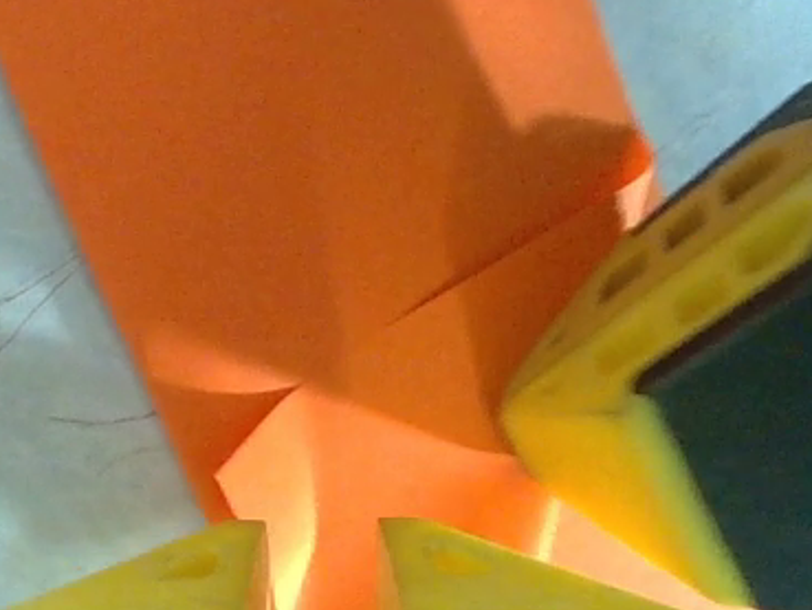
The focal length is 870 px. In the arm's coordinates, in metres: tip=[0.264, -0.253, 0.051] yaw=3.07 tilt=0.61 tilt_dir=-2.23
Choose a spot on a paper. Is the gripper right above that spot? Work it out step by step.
Paper: pixel (262, 38)
Where the gripper would land: (236, 494)
Error right in the picture ≈ 0.003 m
Error up in the picture ≈ 0.066 m
Picture right, in the arm's axes = (cos(yaw), sin(yaw)) = (cos(3.07), sin(3.07)) = (-0.997, 0.072)
Picture up, in the arm's axes = (-sin(yaw), cos(yaw)) = (-0.072, -0.997)
Move = error right × picture right + error up × picture up = 0.003 × (-0.997, 0.072) + 0.066 × (-0.072, -0.997) = (-0.008, -0.066) m
Goal = tip + move = (0.264, -0.253) + (-0.008, -0.066) = (0.256, -0.319) m
Distance to move = √((-0.008)² + (-0.066)²) = 0.066 m
Lined up (within 0.02 m)? 0.066 ≥ 0.02, so no
